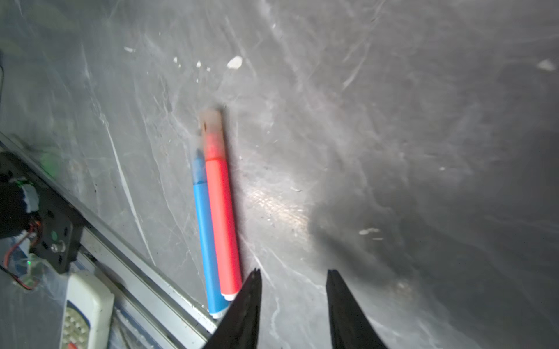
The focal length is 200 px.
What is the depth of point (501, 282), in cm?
10.1
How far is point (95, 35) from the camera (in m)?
0.210
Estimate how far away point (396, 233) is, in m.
0.117
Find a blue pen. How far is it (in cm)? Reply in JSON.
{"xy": [218, 304], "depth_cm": 14.9}
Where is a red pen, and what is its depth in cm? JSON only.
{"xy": [216, 156], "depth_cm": 14.4}
